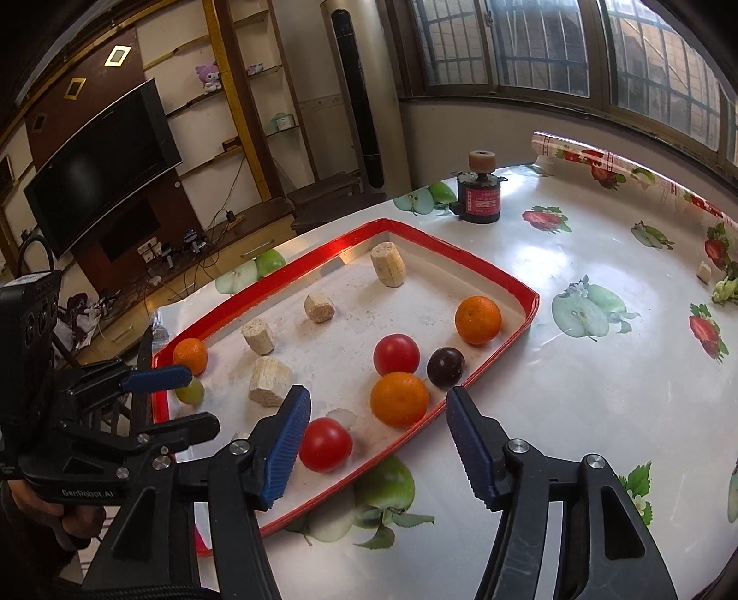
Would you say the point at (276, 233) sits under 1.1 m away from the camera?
No
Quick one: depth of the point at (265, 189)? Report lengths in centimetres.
179.9 cm
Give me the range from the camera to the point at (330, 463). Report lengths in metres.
0.145 m
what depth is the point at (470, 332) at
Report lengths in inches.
7.7 in
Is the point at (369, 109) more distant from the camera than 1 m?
Yes
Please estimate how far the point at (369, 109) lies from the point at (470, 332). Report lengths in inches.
72.1 in
